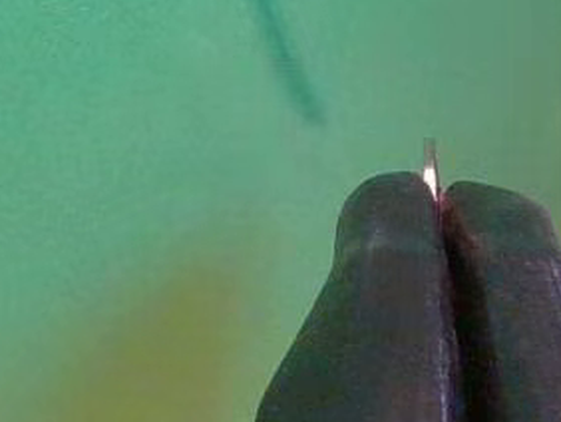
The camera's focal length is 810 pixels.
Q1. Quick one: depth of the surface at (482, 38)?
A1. Around 19.6 cm.

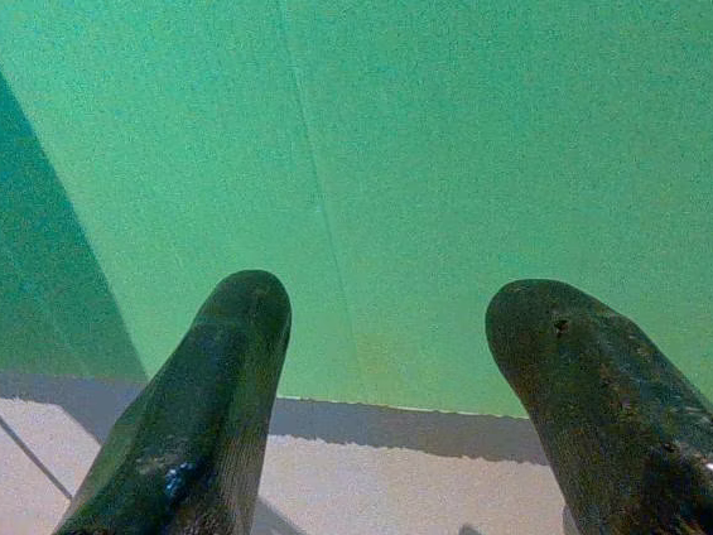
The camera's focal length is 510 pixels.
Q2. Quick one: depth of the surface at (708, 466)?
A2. Around 5.5 cm.

